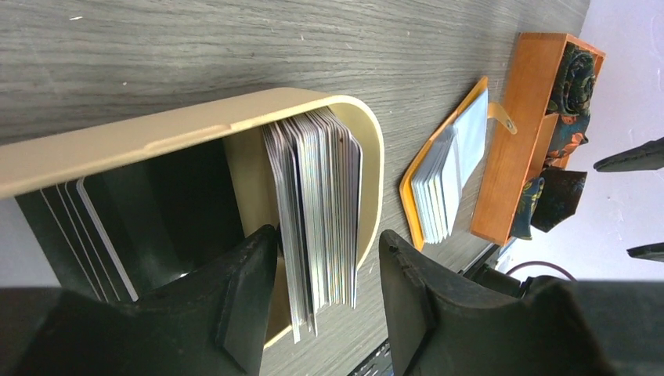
From where the picture was taken, the spot at (409, 323) is about 9cm away.
The distance from the camera to the spot at (512, 81) is 40cm.
When the spot at (631, 17) and the spot at (95, 318) are compared by camera distance, the farther is the spot at (631, 17).
Seen from the camera, the spot at (643, 48) lies at a depth of 57cm.
Depth comparison of the spot at (654, 183) and the spot at (203, 158): the farther is the spot at (654, 183).
The 3D distance between the spot at (631, 17) and the spot at (203, 158) comes to 76cm.
